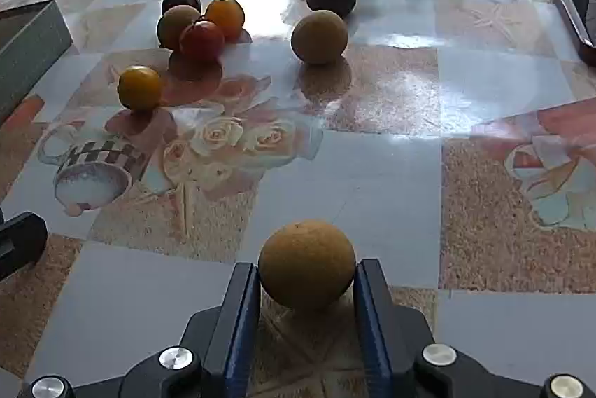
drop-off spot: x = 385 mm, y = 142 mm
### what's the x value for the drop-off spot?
the x value for the drop-off spot is 385 mm.

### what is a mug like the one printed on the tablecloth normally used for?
drinking hot drinks

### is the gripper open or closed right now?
it's partly open, with its fingers on either side of a round tan object.

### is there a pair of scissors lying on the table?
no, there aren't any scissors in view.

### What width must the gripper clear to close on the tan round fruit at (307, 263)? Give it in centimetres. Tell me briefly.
The tan round fruit at (307, 263): about 2.7 centimetres.

